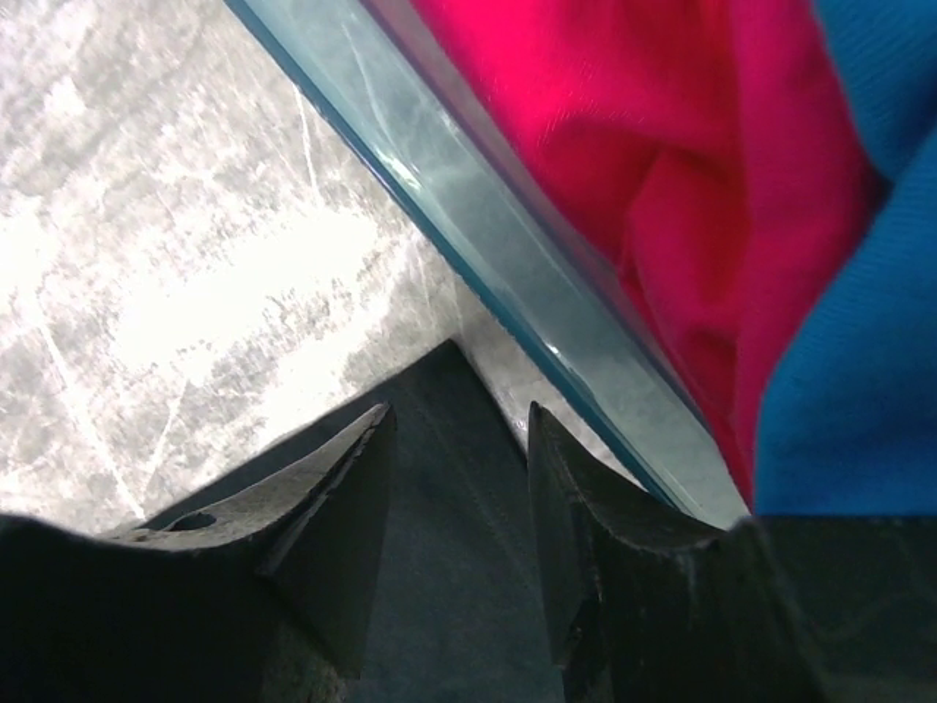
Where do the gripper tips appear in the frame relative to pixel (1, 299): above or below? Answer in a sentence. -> The gripper tips appear below pixel (1, 299) in the frame.
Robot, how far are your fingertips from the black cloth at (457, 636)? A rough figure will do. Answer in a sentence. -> Distance from the claw tips to the black cloth is estimated at 4 in.
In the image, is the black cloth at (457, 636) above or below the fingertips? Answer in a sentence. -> The black cloth at (457, 636) appears below the fingertips in the image.
